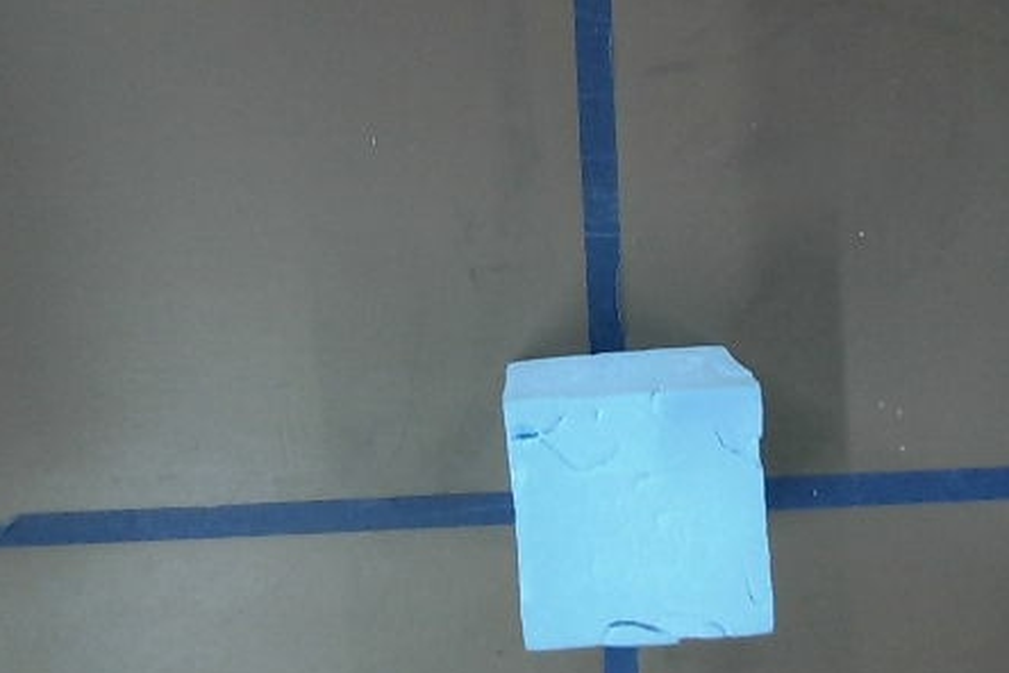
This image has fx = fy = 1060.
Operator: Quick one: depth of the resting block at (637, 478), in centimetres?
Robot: 24.4 cm
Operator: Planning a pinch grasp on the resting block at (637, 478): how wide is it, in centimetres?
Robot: 5.7 cm
